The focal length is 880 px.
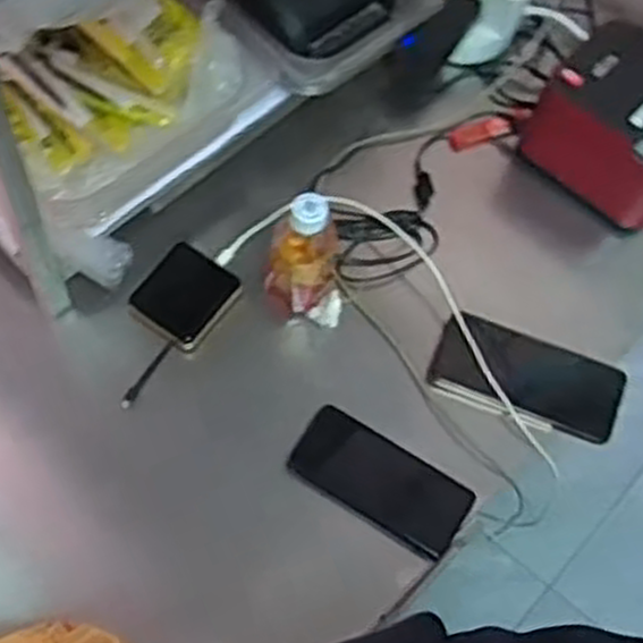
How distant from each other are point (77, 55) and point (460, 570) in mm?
1077

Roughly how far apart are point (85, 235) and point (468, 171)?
1.451 ft

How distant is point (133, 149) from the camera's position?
78.5 cm

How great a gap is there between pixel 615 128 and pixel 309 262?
313mm

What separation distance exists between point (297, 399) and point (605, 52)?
0.443 m

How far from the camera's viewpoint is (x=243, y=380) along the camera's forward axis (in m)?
0.898

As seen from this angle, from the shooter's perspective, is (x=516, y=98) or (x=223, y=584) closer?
(x=223, y=584)

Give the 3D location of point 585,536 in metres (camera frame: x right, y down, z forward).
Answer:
(0.455, 0.381, 1.605)

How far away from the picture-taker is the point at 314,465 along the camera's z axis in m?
0.815

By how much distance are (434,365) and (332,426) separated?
117mm

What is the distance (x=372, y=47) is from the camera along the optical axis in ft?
3.091

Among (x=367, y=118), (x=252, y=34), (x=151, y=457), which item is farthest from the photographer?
(x=367, y=118)

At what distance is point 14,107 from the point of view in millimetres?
800

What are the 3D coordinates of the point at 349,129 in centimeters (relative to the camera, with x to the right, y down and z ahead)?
(2.7, -21.5, 106.5)

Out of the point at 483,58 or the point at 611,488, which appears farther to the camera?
the point at 611,488

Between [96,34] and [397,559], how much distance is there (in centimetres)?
55.4

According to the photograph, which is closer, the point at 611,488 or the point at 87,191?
the point at 87,191

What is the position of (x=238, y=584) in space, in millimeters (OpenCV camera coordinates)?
(-85, 274, 896)

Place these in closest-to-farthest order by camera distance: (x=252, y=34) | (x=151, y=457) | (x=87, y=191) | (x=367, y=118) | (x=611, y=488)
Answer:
(x=87, y=191), (x=252, y=34), (x=151, y=457), (x=367, y=118), (x=611, y=488)

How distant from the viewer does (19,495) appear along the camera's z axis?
0.988m

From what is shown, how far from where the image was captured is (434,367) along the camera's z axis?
0.869 meters

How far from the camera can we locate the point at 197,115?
32.77 inches

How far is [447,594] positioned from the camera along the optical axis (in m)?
1.522
